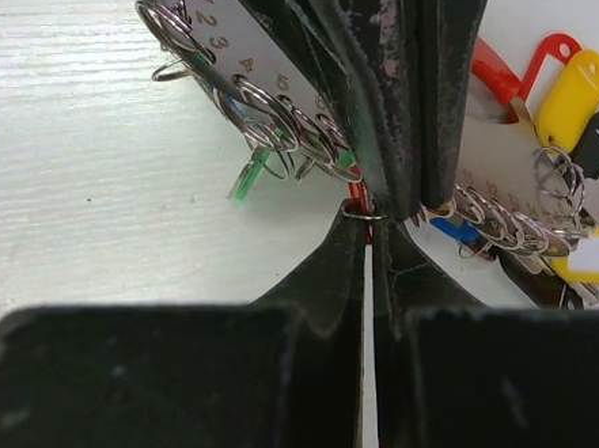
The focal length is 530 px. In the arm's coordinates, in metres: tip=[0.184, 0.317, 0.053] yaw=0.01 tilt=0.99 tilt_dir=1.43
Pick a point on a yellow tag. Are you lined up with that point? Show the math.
Yellow tag: pixel (572, 102)
Going straight down, the gripper lands at: (371, 208)
Offset right in the image ≈ 0.089 m
Offset up in the image ≈ 0.039 m
Image right, in the arm's axes = (cos(yaw), sin(yaw)) = (cos(0.01), sin(0.01)) = (1.000, 0.010)
Image up, in the arm's axes = (-sin(yaw), cos(yaw)) = (-0.010, 1.000)
Move = offset right × image right + offset up × image up = 0.089 × (1.000, 0.010) + 0.039 × (-0.010, 1.000) = (0.089, 0.040) m
Target = tip + move = (0.184, 0.317) + (0.089, 0.040) = (0.273, 0.357) m
Length of the move = √(0.089² + 0.040²) = 0.098 m
Lined up (within 0.02 m)? 0.098 ≥ 0.02, so no
